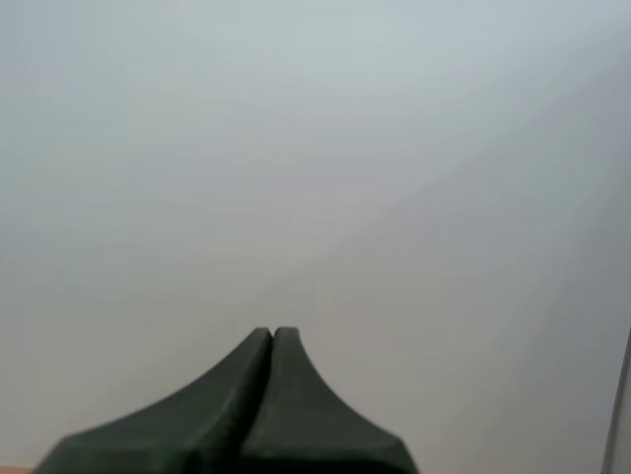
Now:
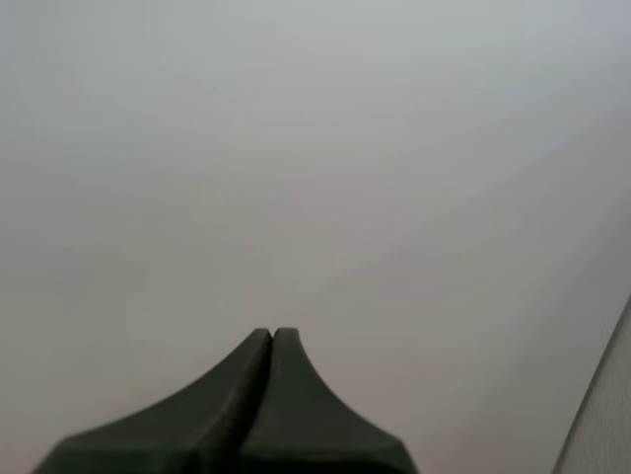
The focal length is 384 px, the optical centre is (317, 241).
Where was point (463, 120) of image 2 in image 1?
[470, 74]
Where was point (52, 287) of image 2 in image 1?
[125, 219]
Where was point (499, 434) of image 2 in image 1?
[532, 385]
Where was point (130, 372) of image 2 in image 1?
[181, 304]
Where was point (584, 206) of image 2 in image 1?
[584, 147]
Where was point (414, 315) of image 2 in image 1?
[439, 250]
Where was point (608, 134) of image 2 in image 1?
[596, 84]
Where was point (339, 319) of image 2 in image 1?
[371, 253]
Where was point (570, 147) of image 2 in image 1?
[564, 95]
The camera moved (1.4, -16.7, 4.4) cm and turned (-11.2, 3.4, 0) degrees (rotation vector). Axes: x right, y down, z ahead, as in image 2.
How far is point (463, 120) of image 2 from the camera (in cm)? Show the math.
Same point in image 1: (470, 74)
Lens distortion: small
With the camera's turn undone = (470, 74) rotated by (11.2, -3.4, 0) degrees = (460, -20)
Shift in y = -20 − 120 = -140 px
Pixels from centre = -20 − 241 = -261 px
Depth = (focal length × move down − pixels from centre × move ahead) ÷ shift = (384 × (-16.7) − (-261) × 4.4) ÷ (-140) = (-6412.8 − (-1148.4)) ÷ (-140) = -5264.4 ÷ (-140) = 37.6 cm
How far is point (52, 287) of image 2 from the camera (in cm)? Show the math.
Same point in image 1: (125, 219)
Lens distortion: small
With the camera's turn undone = (125, 219) rotated by (11.2, -3.4, 0) degrees = (89, 140)
Shift in y = 140 − 287 = -147 px
Pixels from centre = 140 − 241 = -101 px
Depth = (focal length × move down − pixels from centre × move ahead) ÷ shift = (384 × (-16.7) − (-101) × 4.4) ÷ (-147) = (-6412.8 − (-444.4)) ÷ (-147) = -5968.4 ÷ (-147) = 40.6 cm
